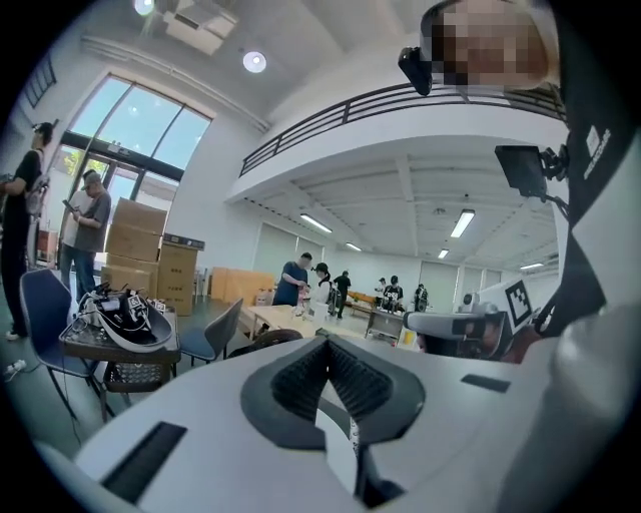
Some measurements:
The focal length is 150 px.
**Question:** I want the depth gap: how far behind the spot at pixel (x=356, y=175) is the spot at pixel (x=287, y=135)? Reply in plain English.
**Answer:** Roughly 36cm.

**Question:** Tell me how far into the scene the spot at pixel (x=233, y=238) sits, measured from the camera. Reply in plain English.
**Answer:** Its depth is about 357cm.

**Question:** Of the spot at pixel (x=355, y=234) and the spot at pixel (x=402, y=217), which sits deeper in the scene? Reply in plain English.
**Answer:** Farther: the spot at pixel (x=355, y=234)

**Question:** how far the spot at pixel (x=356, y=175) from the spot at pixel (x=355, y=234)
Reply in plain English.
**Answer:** They're about 292cm apart.

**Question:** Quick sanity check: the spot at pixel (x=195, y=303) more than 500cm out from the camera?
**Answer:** Nope.

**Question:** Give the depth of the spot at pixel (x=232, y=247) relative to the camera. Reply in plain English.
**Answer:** I'd say 359cm.

